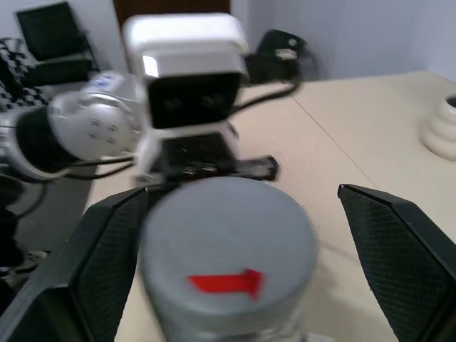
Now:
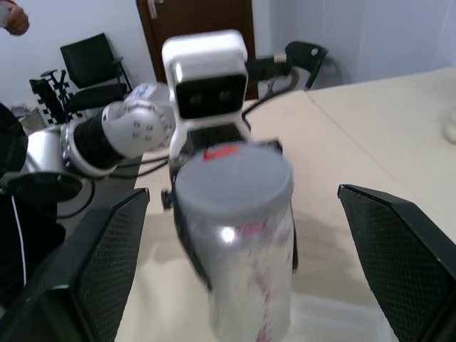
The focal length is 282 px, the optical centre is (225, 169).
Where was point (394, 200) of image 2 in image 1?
on the gripper
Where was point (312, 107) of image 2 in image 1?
[292, 103]
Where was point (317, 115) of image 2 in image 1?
[297, 112]
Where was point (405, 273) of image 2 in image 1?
on the gripper
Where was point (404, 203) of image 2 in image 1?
on the gripper
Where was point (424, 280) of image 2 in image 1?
on the gripper
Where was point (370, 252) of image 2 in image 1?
on the gripper
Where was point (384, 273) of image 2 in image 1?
on the gripper
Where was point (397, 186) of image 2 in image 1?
hidden
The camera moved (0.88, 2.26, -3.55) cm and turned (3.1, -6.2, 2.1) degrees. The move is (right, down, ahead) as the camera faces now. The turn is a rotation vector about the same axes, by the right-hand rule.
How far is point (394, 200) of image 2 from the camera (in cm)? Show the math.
Match in image 1: it moves with the camera, so can't triangulate
Depth by eye ≈ 7.7 cm
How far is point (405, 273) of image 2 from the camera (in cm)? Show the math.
Match in image 1: it moves with the camera, so can't triangulate
Depth by eye ≈ 6.8 cm
